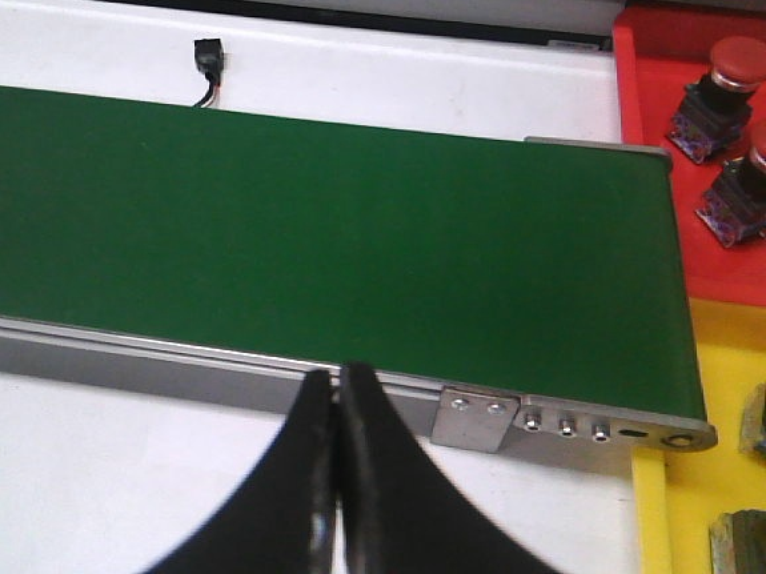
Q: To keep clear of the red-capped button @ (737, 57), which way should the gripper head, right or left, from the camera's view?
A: left
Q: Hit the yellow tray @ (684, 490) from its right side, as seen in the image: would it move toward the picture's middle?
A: yes
